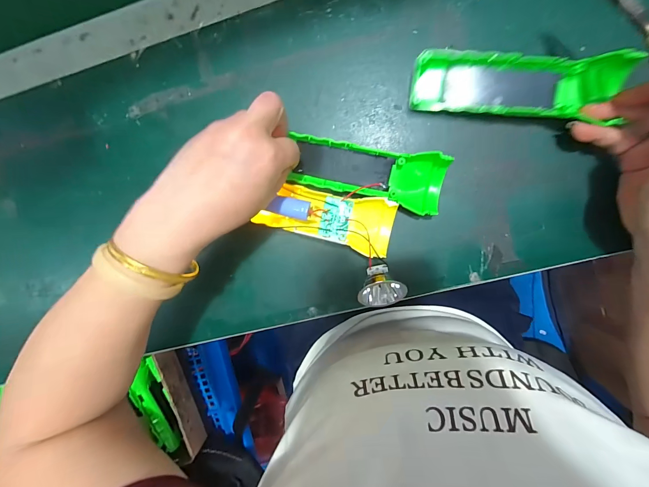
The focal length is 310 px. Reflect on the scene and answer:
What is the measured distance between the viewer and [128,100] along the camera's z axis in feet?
1.015

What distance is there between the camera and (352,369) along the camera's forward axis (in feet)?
0.767

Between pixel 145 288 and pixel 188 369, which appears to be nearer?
pixel 145 288

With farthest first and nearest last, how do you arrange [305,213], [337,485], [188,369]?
[188,369] > [305,213] > [337,485]

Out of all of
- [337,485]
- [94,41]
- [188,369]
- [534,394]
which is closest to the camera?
[337,485]

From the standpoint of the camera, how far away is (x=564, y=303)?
2.918ft

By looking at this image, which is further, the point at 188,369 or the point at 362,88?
the point at 188,369

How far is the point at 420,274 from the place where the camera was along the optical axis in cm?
29.3

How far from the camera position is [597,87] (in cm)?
25.4

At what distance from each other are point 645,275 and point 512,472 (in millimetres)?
203

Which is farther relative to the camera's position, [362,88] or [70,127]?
[70,127]

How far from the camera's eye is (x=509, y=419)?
0.614ft

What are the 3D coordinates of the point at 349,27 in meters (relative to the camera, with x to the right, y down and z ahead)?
(0.022, -0.196, 0.279)

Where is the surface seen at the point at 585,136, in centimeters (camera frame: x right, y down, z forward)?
(21.0, -8.6, 24.7)

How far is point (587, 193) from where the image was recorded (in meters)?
0.275

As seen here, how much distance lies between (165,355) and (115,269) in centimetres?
37.5

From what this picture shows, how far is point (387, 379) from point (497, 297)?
0.903ft

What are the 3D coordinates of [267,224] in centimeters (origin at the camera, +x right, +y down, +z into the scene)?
(-5.3, -1.8, 28.9)

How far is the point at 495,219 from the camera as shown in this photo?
0.288 metres

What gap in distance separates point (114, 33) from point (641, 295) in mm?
540

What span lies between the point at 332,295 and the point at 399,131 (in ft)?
0.555

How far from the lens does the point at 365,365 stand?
23.4cm

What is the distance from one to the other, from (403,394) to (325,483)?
0.071m
